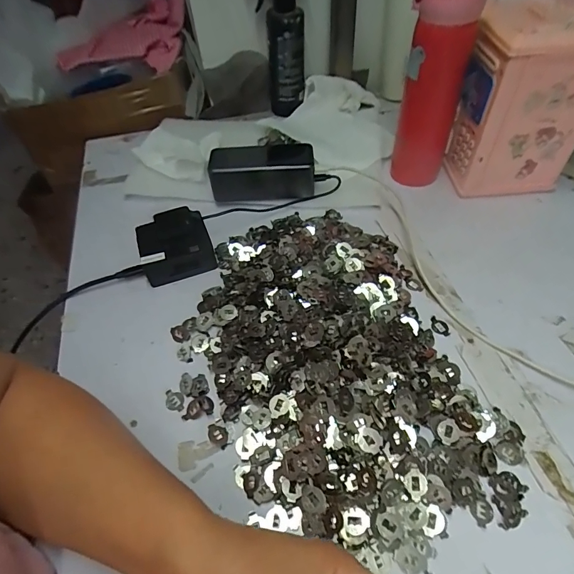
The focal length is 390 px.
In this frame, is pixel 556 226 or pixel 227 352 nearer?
pixel 227 352

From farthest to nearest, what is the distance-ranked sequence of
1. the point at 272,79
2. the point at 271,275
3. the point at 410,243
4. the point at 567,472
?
the point at 272,79 → the point at 410,243 → the point at 271,275 → the point at 567,472

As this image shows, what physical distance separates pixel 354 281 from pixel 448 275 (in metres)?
0.114

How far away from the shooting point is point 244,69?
2.011 feet

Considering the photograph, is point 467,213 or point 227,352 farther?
point 467,213

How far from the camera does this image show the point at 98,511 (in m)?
0.242

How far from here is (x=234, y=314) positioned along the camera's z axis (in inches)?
15.41

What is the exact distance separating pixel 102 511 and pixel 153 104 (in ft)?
2.026

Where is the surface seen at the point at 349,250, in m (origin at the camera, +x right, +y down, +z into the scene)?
(0.070, -0.040, 0.433)

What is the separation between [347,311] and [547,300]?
21.7 cm

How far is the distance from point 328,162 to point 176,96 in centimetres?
32.5

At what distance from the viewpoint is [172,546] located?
21.8 cm

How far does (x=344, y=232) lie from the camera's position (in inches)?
18.47

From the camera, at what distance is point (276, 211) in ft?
1.640

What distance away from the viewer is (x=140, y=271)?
430 mm

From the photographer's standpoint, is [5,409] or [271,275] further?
[271,275]

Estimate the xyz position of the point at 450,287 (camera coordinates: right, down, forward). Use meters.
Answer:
(0.174, 0.001, 0.416)

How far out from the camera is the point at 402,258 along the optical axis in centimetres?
44.4

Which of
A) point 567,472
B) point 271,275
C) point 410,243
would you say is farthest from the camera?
point 410,243

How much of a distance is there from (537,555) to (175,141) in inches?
23.25

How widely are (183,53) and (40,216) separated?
0.972m

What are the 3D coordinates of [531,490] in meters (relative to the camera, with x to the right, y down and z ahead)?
(0.182, 0.152, 0.291)

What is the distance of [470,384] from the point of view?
0.339 metres
